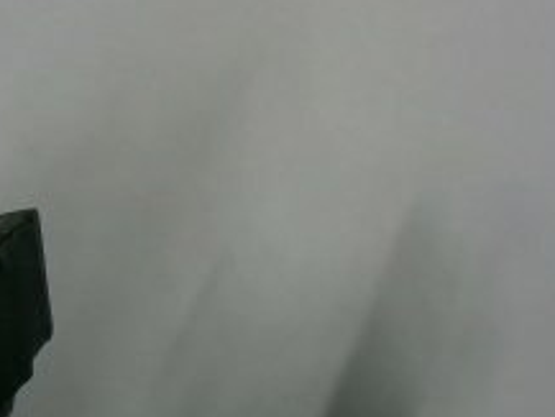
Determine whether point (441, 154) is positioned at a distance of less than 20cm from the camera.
Yes.
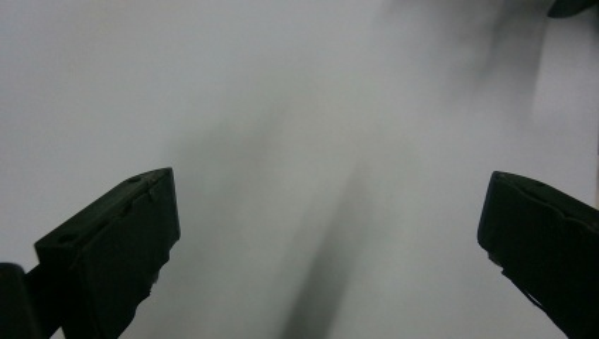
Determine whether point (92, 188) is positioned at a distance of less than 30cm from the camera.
Yes.
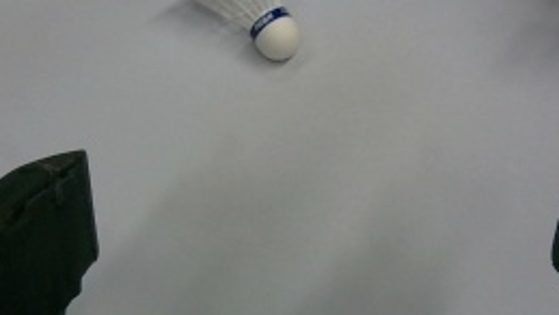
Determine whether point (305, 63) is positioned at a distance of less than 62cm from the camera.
Yes.
